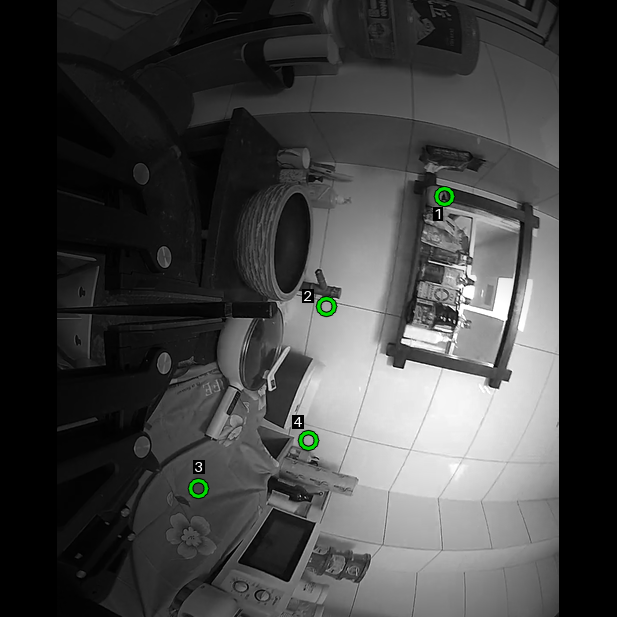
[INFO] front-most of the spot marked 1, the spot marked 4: the spot marked 1
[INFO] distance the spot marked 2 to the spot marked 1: 65.5 cm
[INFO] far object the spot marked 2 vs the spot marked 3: the spot marked 2
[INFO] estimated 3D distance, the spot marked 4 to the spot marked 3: 63.2 cm
